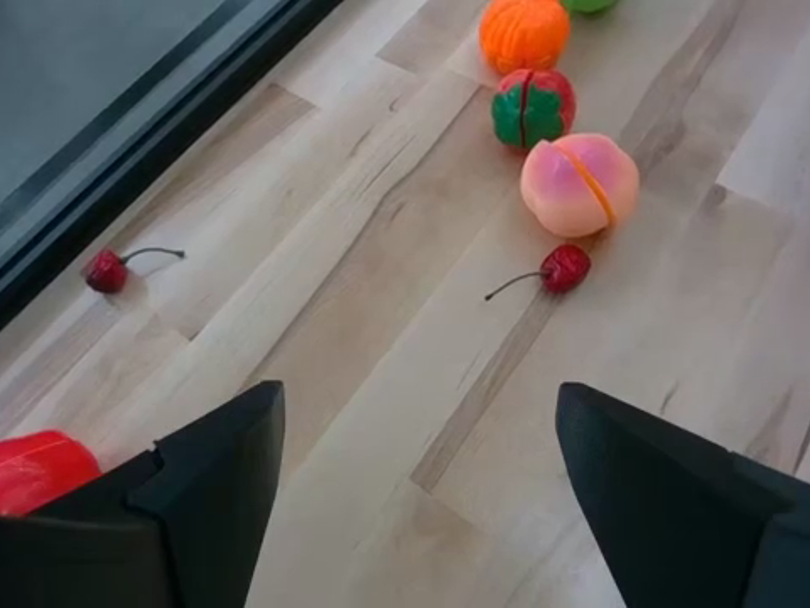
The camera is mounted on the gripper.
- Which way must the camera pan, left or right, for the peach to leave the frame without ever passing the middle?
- Left
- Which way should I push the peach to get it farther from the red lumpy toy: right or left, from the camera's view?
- Right
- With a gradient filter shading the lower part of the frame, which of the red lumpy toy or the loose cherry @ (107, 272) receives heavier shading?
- The red lumpy toy
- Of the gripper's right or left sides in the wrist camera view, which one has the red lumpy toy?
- Left
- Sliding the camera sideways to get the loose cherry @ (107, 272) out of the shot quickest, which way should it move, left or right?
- Right
